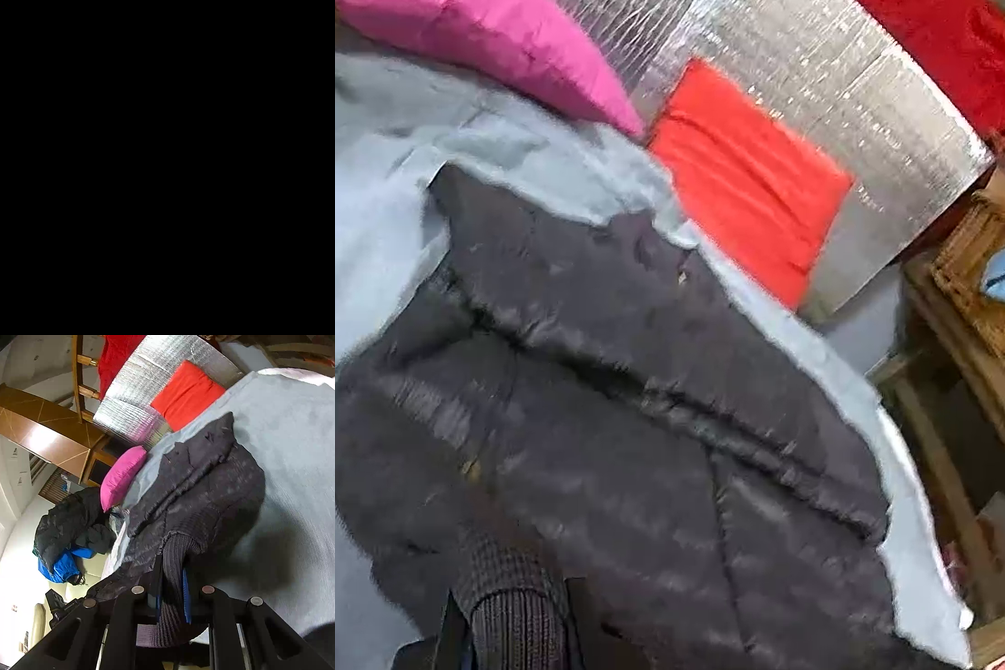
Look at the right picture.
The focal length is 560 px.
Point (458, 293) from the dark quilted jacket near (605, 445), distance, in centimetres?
13.2 centimetres

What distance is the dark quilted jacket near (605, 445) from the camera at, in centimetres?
34.0 centimetres

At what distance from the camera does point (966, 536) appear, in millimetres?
946 millimetres

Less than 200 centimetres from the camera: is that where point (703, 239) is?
yep

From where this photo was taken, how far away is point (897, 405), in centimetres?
130.1 centimetres

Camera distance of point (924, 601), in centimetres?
59.0 centimetres

